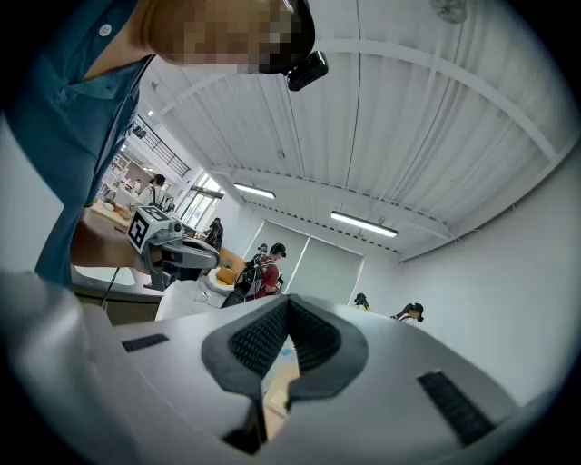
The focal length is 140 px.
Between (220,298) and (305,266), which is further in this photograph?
(305,266)

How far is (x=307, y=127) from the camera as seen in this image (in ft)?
4.376

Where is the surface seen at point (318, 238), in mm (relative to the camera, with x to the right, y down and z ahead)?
(681, 191, 3864)

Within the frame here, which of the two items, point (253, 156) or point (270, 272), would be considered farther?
point (253, 156)

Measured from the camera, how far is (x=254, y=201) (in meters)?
4.320

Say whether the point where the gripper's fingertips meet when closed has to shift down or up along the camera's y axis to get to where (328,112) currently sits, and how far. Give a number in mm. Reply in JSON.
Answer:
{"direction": "up", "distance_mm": 1214}

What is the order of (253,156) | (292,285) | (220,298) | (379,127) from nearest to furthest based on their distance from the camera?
(379,127)
(253,156)
(220,298)
(292,285)

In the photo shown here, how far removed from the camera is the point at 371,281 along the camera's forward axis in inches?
125.69

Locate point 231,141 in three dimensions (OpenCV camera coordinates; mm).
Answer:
(-1058, -1539, 1985)

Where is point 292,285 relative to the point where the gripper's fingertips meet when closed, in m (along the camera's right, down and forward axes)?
(-0.031, 1.450, 3.586)

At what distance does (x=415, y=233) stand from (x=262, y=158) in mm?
3110

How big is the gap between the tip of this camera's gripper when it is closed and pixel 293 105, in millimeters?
1695

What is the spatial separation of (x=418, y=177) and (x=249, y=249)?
4.278 meters

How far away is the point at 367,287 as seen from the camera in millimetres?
3179

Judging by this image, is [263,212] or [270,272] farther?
[263,212]

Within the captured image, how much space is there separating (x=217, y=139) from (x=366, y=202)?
2.790 meters

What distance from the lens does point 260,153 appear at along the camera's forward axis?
6.738ft

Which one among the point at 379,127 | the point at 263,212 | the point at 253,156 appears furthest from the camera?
the point at 263,212

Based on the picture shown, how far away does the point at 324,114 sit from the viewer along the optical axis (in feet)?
3.651

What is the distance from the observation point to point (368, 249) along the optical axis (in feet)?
11.372

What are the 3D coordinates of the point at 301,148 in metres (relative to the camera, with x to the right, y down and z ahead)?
(0.101, -1.100, 1.662)

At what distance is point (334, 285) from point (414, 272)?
196.6 centimetres

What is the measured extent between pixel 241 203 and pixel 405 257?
5.089 metres

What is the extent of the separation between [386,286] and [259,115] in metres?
4.342

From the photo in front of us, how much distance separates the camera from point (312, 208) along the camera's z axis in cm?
311.8

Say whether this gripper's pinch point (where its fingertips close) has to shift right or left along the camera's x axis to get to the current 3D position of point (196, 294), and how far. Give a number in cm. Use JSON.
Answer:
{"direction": "left", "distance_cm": 190.3}

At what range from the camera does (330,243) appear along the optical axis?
3782 millimetres
